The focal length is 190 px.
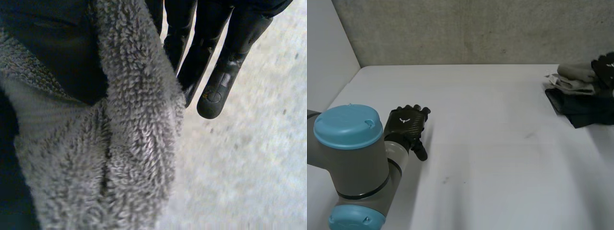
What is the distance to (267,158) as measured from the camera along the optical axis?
18.75 inches

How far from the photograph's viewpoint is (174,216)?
0.525 meters

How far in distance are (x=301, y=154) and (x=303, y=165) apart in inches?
1.08

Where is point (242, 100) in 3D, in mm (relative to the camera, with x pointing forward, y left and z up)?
(467, -226, 32)

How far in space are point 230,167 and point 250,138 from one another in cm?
8.9

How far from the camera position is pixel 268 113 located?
1.520 feet

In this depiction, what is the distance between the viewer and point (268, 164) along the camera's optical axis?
0.477 meters

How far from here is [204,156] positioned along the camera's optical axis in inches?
19.48

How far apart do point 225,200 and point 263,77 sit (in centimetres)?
33.1

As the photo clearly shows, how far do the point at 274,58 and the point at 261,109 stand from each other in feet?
0.408

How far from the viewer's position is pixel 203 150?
49.3cm

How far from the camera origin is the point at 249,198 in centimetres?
49.4

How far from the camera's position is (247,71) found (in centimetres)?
45.8

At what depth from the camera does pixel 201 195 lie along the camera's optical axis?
50.9cm

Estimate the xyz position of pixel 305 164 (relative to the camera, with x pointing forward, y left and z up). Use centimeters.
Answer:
(46.6, -38.2, -12.8)

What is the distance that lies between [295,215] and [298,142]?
0.193 m

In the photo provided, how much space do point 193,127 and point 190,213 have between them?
24.3 cm

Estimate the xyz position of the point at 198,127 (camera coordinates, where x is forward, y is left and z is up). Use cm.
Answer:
(48.8, -12.0, -3.6)
